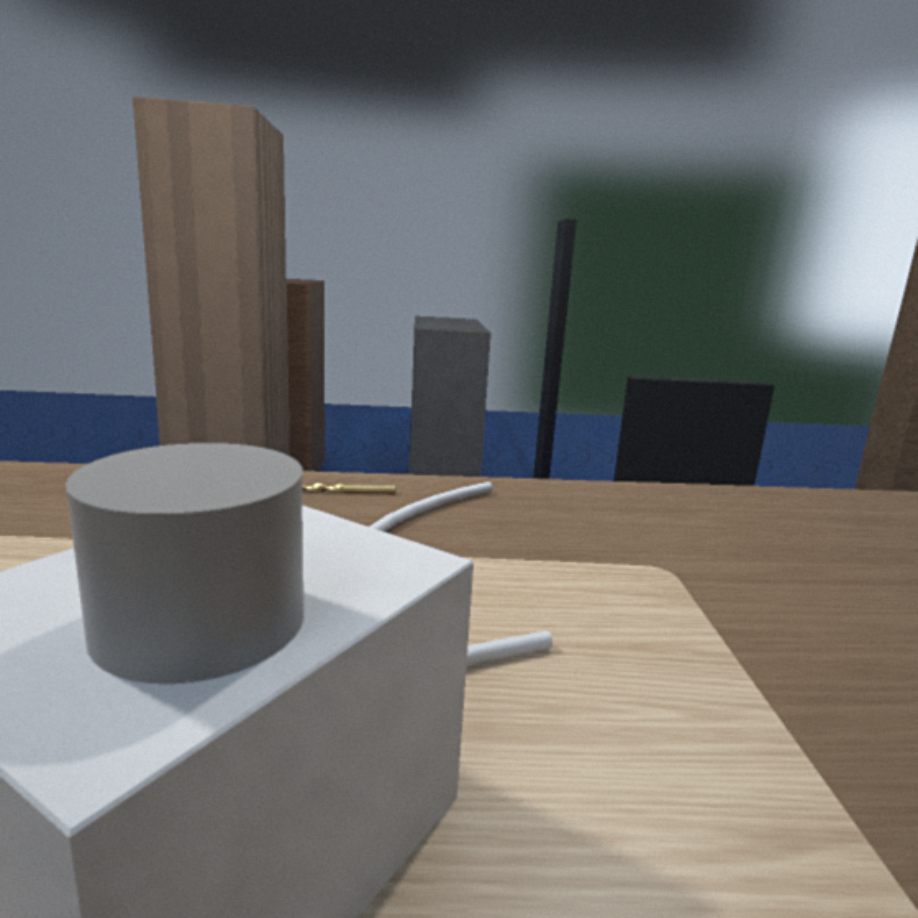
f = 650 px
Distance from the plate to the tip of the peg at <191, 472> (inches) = 1.1 in
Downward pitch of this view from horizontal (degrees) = 17 deg
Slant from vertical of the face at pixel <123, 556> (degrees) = 0 deg
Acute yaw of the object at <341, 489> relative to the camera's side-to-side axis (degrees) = 6 deg
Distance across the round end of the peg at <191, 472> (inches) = 1.4 in
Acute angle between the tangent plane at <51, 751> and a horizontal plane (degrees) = 0 deg
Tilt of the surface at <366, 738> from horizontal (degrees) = 90 deg
